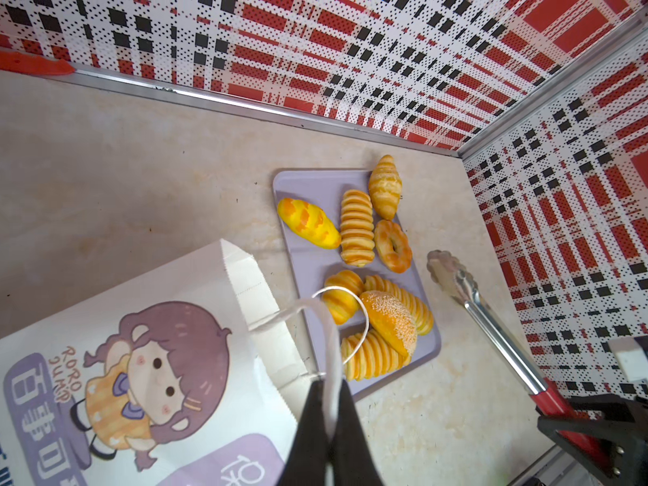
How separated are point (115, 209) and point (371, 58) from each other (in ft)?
1.652

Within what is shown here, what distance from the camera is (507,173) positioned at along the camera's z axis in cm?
76.5

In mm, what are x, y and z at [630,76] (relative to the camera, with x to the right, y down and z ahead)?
(635, -323, 551)

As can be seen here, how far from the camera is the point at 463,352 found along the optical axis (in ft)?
1.867

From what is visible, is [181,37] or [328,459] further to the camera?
[181,37]

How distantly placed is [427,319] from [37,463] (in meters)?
0.478

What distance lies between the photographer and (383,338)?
44.1 cm

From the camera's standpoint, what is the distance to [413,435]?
45.8 cm

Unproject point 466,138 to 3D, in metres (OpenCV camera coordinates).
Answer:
(0.426, -0.291, 0.807)

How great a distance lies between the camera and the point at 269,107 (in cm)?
55.9

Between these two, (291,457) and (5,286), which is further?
(5,286)

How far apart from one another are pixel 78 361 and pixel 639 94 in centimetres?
92.9

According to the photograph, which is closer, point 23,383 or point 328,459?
point 328,459

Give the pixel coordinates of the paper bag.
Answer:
(103, 337)

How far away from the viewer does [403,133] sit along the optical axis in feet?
2.436

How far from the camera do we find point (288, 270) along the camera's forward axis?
452 mm

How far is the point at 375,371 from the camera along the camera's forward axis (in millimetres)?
425

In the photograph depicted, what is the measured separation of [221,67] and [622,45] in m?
0.806
